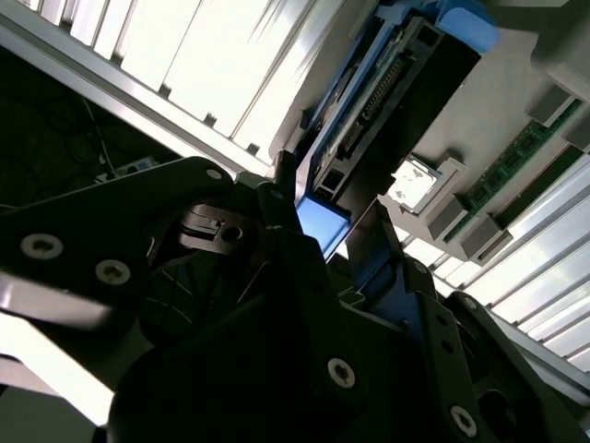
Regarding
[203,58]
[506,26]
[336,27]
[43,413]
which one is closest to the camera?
[506,26]

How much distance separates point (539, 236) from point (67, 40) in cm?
41.2

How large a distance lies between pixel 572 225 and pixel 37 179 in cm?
149.7

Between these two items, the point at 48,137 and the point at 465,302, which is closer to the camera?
the point at 465,302

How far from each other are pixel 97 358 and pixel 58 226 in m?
0.026

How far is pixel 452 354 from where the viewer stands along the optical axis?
84mm

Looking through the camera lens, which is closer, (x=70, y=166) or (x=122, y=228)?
(x=122, y=228)

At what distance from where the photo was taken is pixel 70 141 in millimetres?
1188

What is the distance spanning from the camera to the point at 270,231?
0.100 metres

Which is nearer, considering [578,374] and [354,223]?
[354,223]

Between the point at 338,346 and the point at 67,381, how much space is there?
0.050 meters

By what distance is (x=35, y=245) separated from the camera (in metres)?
0.064

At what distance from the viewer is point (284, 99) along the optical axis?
273 millimetres

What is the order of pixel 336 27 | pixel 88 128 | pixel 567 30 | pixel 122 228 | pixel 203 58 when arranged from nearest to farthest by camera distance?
pixel 122 228
pixel 567 30
pixel 336 27
pixel 203 58
pixel 88 128

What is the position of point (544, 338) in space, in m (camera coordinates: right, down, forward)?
(0.265, 0.125, 0.381)

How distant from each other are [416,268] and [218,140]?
8.47 inches

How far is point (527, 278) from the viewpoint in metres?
0.343

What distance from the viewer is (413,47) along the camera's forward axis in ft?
0.360

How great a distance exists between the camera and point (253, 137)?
29.1cm

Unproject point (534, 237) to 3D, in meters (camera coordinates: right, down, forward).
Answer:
(0.213, 0.016, 0.320)

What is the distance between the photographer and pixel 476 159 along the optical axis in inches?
10.98

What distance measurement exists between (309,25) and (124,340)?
239mm

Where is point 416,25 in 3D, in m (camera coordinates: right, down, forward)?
(0.037, -0.058, 0.108)
